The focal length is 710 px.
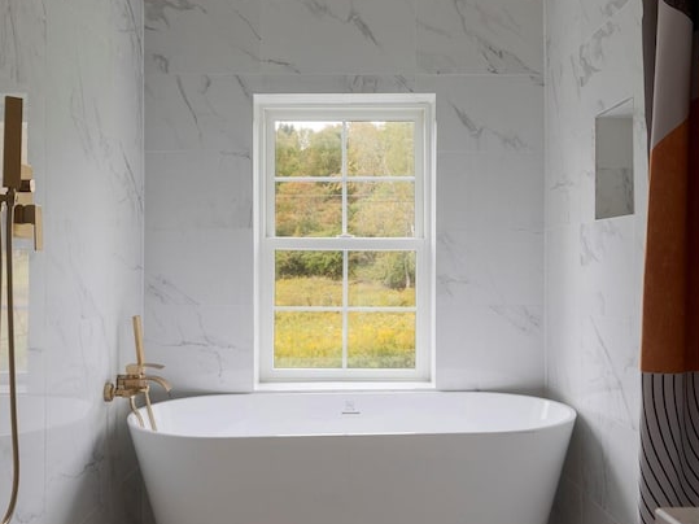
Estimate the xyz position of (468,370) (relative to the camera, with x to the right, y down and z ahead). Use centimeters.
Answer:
(60, 54, 355)

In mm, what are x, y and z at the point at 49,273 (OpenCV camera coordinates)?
(-1026, 38, 2435)

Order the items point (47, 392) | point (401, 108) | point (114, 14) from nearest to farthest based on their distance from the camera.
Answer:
point (47, 392) → point (114, 14) → point (401, 108)

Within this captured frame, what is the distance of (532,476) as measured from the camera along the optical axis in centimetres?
277

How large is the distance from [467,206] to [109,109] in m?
1.74

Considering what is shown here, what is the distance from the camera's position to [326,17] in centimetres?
354

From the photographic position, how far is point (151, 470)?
2.76m

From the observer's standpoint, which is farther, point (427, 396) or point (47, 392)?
point (427, 396)

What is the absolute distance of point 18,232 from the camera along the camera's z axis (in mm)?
2121

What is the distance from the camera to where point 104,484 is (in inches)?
118

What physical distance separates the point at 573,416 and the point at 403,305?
1.14 metres

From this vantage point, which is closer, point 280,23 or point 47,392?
point 47,392

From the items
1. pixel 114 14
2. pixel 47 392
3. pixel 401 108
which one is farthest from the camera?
pixel 401 108

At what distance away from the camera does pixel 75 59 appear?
8.70ft

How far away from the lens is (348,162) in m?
3.77

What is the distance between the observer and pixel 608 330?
2770 mm

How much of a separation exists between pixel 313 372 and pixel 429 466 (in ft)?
3.80

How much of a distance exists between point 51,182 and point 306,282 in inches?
62.4

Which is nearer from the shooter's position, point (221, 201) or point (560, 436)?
point (560, 436)

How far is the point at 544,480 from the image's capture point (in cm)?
280

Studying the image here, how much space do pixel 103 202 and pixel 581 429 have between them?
2.25m

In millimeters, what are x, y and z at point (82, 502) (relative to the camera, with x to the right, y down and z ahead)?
(-1024, 922, 2727)

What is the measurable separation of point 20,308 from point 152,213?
1386 mm
